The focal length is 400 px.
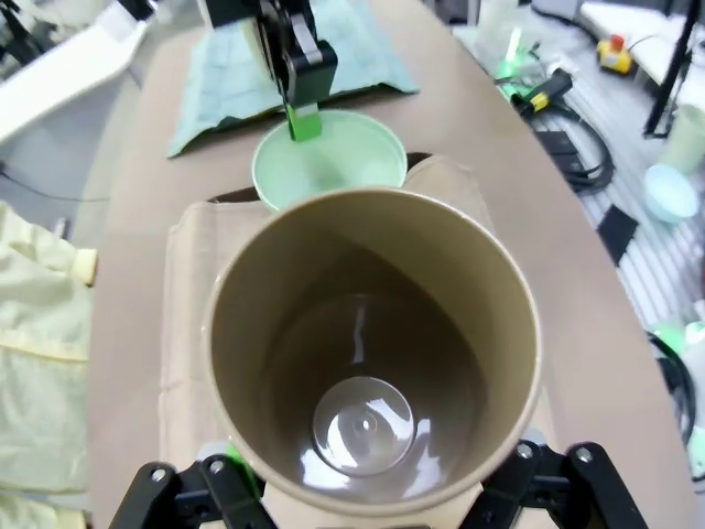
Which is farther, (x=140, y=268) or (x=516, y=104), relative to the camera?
(x=516, y=104)

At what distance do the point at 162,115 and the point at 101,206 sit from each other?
1.505 metres

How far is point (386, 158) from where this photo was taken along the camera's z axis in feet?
0.980

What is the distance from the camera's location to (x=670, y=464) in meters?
0.255

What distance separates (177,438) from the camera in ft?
1.075

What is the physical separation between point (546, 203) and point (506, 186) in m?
0.052

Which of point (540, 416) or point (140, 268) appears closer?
point (540, 416)

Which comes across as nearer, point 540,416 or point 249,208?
point 540,416

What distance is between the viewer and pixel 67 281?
1.443ft

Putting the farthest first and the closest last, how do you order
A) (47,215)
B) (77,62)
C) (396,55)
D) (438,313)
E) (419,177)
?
(47,215) > (77,62) > (396,55) > (419,177) > (438,313)

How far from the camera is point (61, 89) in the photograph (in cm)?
82.7

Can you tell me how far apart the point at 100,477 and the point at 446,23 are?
290.5cm

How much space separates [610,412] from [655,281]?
32.9 centimetres

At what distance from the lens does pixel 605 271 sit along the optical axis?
0.364 meters

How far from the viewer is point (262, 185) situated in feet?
0.948

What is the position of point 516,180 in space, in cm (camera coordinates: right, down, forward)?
(19.4, -10.7, 43.5)

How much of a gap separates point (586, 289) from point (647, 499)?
0.222m

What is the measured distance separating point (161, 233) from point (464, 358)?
0.428 m

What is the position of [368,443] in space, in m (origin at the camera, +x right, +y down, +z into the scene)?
(0.007, 0.074, 0.162)

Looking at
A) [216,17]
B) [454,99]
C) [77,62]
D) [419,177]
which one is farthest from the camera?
[77,62]

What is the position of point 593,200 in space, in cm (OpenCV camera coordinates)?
(40.8, -12.0, 58.1)

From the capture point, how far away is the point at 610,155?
613 millimetres

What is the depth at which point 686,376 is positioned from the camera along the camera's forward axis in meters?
0.369
